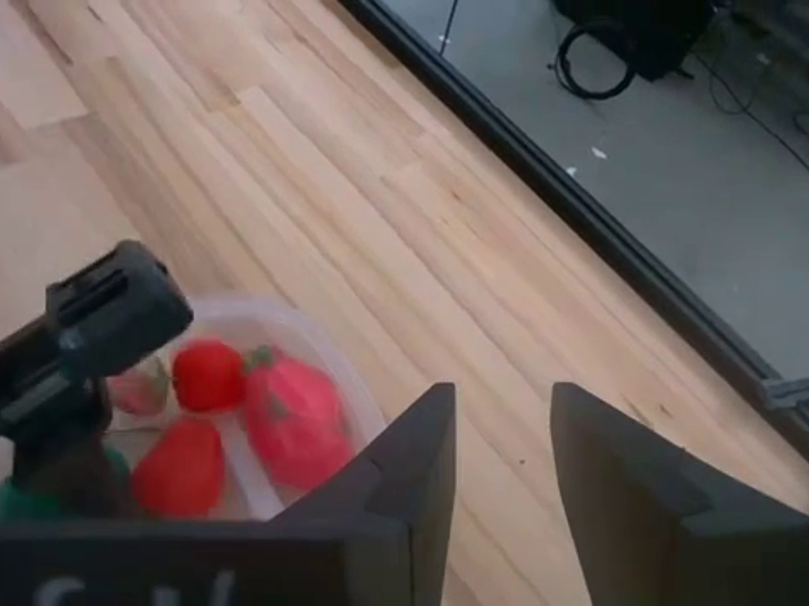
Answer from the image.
Q1. On a centred gripper, which side is a bumper pad against the large red fruit at 177,478 least needed, left or right?
A1. right

Q2. Is there more horizontal room between the large red fruit at 177,478 and the right edge of the photo than between it and the left edge?
A2. yes

